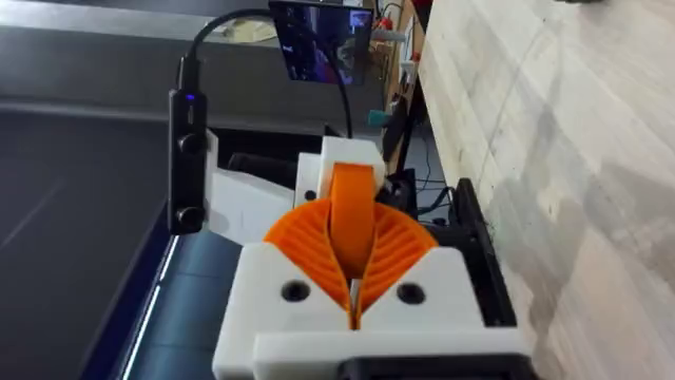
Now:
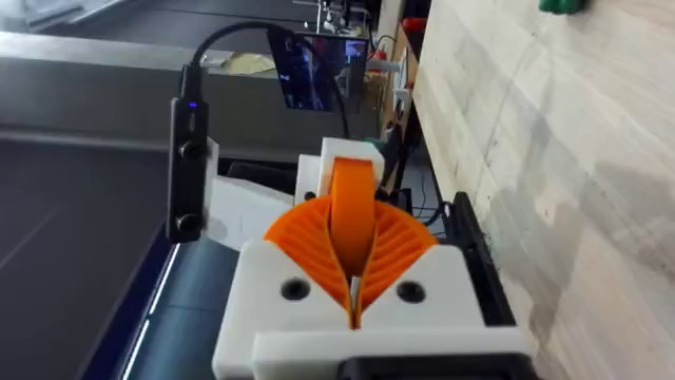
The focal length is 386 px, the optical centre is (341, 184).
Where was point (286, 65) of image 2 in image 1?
[289, 37]
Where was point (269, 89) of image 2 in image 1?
[272, 59]
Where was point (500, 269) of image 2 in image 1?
[501, 260]
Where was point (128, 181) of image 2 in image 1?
[133, 152]
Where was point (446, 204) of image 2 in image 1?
[450, 189]
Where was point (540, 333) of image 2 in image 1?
[539, 326]
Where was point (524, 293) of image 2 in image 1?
[524, 286]
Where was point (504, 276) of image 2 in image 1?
[505, 267]
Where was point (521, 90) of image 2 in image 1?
[529, 78]
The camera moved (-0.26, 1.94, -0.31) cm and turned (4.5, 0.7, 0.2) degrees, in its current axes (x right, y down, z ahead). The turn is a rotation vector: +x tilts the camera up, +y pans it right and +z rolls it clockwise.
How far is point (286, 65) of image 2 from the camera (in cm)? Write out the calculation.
Match in image 1: (289, 37)
Lens distortion: small
With the camera's turn undone = (289, 37) rotated by (-4.5, -0.7, -0.2) degrees = (285, 71)
Shift in y = 71 - 65 = 6 px, too small to triangulate
Depth by eye ~ 149.6 cm
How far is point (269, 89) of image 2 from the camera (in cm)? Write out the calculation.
Match in image 1: (272, 59)
Lens distortion: small
With the camera's turn undone = (272, 59) rotated by (-4.5, -0.7, -0.2) degrees = (268, 92)
Shift in y = 92 - 89 = 3 px, too small to triangulate
Depth by eye ~ 307.3 cm
